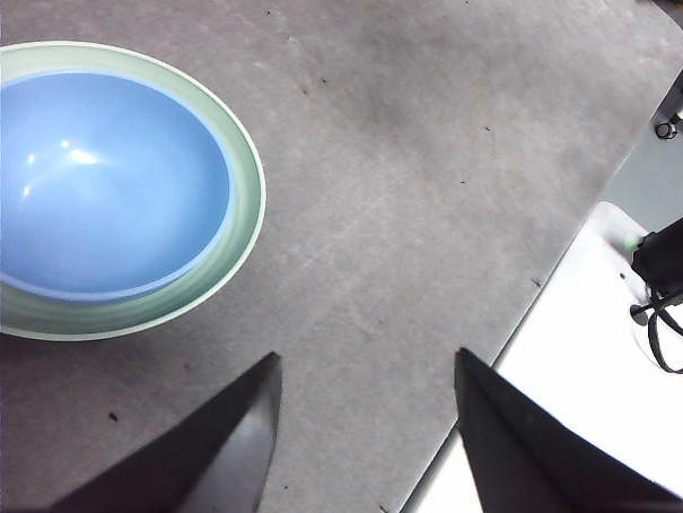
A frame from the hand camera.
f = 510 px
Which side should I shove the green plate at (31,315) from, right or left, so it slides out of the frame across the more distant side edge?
left
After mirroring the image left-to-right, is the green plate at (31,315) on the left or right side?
right
